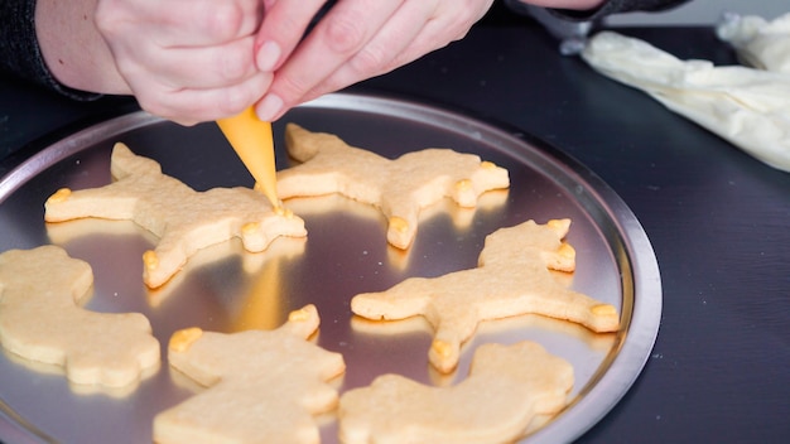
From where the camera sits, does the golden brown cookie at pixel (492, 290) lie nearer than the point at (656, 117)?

Yep.

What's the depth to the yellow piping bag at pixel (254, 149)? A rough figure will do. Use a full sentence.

The distance from the camera to the yellow piping bag at pixel (254, 149) is 674 mm.

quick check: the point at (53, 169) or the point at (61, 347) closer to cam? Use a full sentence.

Comparing how far the point at (53, 169) and the point at (61, 347) are from the camera, the nearer is the point at (61, 347).

